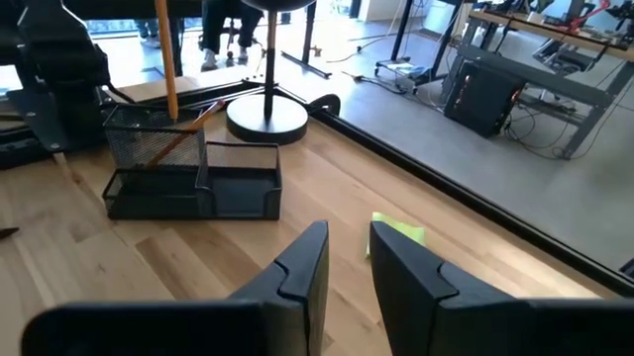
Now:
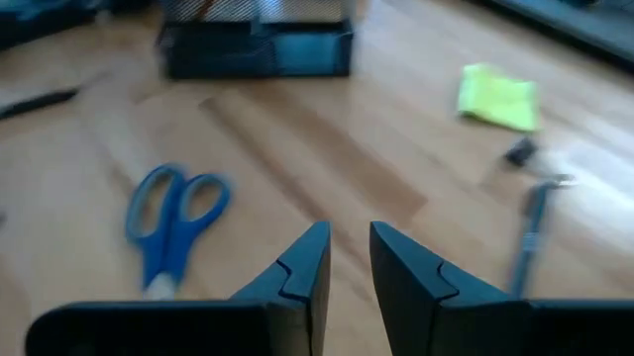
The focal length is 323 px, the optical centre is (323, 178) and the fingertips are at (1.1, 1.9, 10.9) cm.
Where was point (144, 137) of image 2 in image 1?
[76, 278]
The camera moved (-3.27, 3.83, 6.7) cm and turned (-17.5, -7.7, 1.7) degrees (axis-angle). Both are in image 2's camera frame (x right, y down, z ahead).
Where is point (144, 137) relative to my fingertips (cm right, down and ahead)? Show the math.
Same point in image 1: (76, 278)
Lens distortion: small
Without the rotation = (76, 278) rotated by (17.5, 7.7, -1.7) degrees = (149, 178)
Parallax in y = 178 - 137 = 41 px
Pixels from centre = 178 - 178 = 0 px
Depth = (focal length * move down - pixels from centre * move ahead) / parallax = (323 * 3.83 - 0 * 6.7) / 41 = (1237.09 - 0) / 41 = 1237.09 / 41 = 30.2 cm
Right of the camera ≈ -16.9 cm
Down from the camera ≈ -3.8 cm
Offset = (right, down, depth) - fingertips = (-16.9, -3.8, 30.2) - (1.1, 1.9, 10.9) = (-18.0, -5.7, 19.3) cm
Would the fingertips close on that exact spot? no
